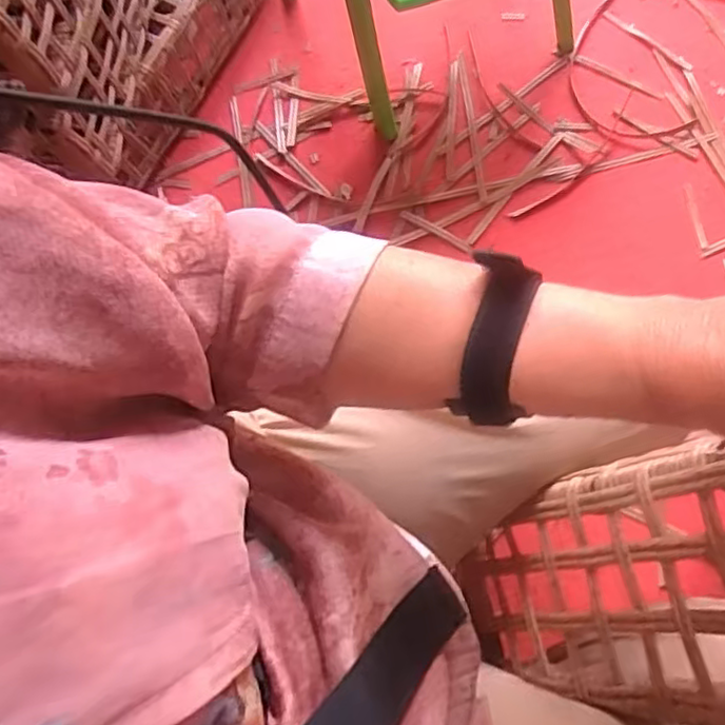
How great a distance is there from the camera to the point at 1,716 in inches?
7.35

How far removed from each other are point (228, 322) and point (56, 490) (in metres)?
0.104

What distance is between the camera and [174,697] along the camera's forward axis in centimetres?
23.0

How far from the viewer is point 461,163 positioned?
941 millimetres

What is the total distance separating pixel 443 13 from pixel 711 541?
86.8cm

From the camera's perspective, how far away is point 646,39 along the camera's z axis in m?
0.929

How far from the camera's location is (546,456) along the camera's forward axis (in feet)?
1.488

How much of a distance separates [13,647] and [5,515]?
0.029m

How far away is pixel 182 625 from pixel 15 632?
0.057 metres

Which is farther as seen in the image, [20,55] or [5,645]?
[20,55]

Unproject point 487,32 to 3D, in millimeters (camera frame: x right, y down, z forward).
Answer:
(190, -509, 955)

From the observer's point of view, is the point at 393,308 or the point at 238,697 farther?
the point at 393,308

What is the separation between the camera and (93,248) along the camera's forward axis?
0.755ft

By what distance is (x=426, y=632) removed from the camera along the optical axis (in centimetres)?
37.4

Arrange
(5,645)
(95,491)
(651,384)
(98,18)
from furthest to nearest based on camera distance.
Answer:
(98,18), (651,384), (95,491), (5,645)

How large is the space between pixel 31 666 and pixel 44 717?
0.012 m

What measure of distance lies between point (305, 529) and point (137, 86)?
68.6 centimetres

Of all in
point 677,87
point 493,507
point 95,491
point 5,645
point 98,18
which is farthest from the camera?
point 677,87

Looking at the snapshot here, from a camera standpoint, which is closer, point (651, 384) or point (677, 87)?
point (651, 384)

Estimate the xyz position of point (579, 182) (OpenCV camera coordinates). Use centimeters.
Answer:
(31.3, -25.8, 91.2)

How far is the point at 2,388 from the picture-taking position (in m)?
0.217

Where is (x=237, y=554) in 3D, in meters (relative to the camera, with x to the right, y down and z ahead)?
(-0.041, 0.064, 0.271)

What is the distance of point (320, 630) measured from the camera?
0.335 meters
